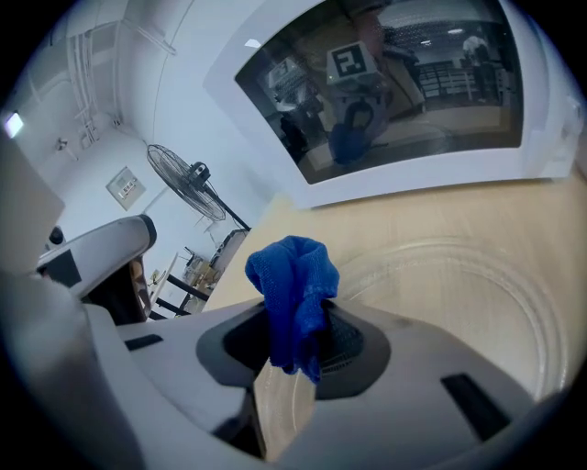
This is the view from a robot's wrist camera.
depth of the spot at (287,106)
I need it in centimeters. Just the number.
11.7
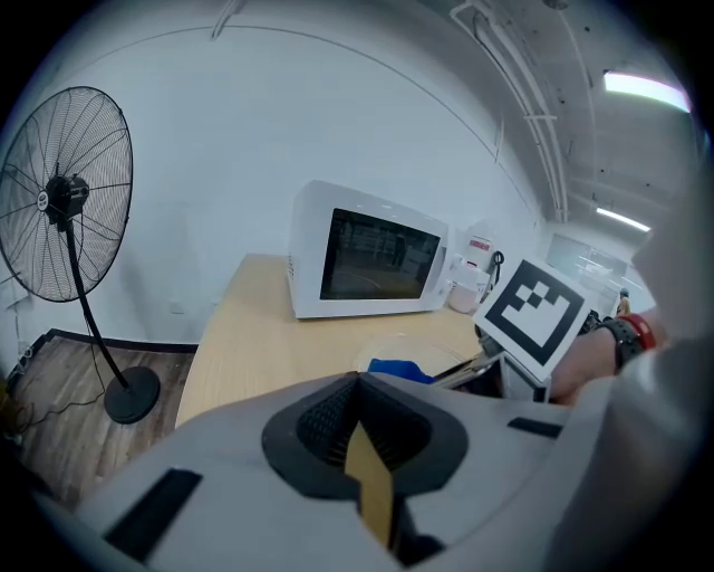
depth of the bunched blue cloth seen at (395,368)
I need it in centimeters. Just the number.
17.3
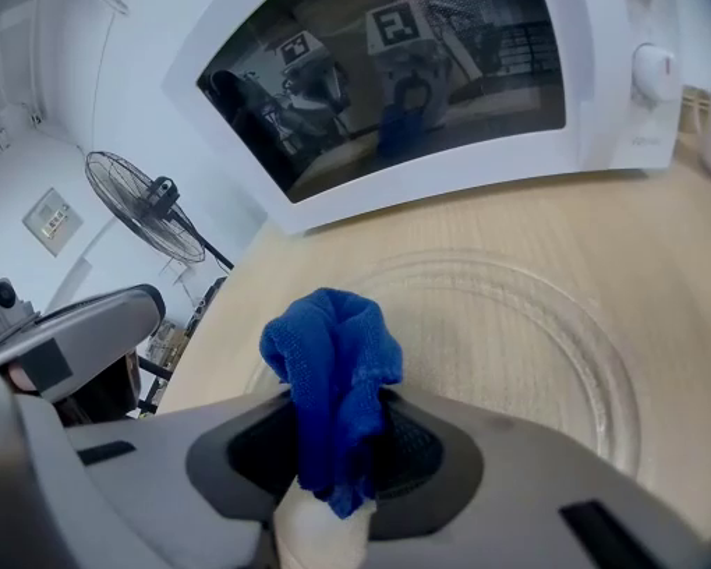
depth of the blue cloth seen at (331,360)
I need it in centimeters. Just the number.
9.2
